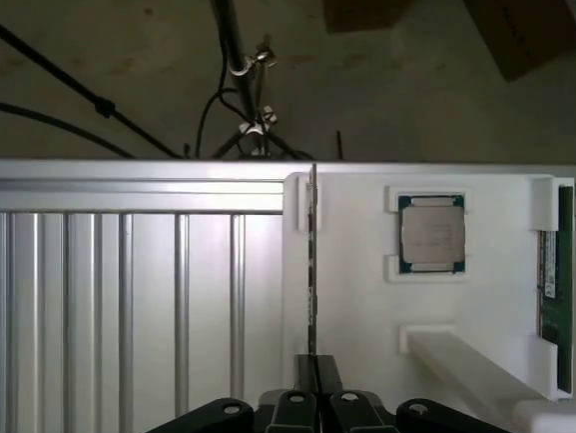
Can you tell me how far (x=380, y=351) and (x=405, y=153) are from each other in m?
0.945

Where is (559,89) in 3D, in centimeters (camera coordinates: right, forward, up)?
(81.4, 117.3, 38.0)

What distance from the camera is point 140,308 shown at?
0.903 ft

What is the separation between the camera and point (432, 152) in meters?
1.138

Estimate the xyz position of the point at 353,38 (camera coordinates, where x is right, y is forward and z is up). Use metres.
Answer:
(0.193, 1.153, 0.522)

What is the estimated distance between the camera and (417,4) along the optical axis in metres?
1.167

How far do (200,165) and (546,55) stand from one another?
1080mm

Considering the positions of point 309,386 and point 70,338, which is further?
point 70,338

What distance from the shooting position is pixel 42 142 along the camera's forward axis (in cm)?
110.3

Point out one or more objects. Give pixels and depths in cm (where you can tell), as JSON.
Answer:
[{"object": "ram", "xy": [311, 265]}, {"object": "white holder", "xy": [357, 305], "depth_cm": 27.3}, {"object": "processor chip", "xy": [430, 233], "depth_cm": 26.2}]

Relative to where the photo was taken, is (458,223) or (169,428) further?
(458,223)

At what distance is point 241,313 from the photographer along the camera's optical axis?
0.278m

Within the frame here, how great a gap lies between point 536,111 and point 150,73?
1.142m

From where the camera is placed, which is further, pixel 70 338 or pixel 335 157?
pixel 335 157

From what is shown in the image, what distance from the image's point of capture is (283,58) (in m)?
1.140

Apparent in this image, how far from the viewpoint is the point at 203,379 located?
276 mm

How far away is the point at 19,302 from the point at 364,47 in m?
1.120

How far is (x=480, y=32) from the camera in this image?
116.7cm
